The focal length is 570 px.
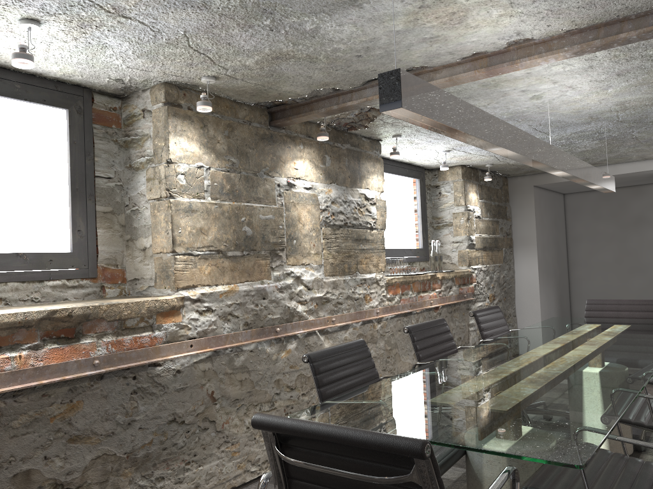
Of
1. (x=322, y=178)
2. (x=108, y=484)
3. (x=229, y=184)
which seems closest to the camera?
(x=108, y=484)

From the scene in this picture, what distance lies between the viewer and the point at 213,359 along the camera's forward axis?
2958 millimetres

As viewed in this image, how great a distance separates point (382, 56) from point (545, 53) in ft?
2.34

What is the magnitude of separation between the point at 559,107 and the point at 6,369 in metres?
3.43

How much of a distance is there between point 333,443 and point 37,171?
2.13 metres

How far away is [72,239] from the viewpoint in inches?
109

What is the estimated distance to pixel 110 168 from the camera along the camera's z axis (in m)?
2.97

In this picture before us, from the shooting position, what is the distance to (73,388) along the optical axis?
2.34 metres

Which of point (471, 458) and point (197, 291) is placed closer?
point (471, 458)

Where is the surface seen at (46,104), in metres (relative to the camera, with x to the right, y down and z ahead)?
(-1.34, -0.67, 2.70)

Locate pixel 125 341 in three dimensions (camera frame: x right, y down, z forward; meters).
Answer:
(-0.90, 0.44, 2.53)

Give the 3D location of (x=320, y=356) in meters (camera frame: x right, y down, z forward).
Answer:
(-0.03, 0.47, 2.35)

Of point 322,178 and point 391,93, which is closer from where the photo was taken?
point 391,93

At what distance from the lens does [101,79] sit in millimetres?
2761

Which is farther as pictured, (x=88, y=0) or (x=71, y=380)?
(x=71, y=380)

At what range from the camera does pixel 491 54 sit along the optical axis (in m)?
2.64

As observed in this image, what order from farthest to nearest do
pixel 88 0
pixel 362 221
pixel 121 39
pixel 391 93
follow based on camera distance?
pixel 362 221 → pixel 121 39 → pixel 88 0 → pixel 391 93

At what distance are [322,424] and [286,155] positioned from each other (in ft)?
8.08

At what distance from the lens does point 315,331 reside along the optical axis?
366cm

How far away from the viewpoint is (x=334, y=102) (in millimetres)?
3201

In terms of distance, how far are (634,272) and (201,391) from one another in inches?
250

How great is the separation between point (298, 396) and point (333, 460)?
219cm

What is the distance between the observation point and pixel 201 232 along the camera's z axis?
9.67ft
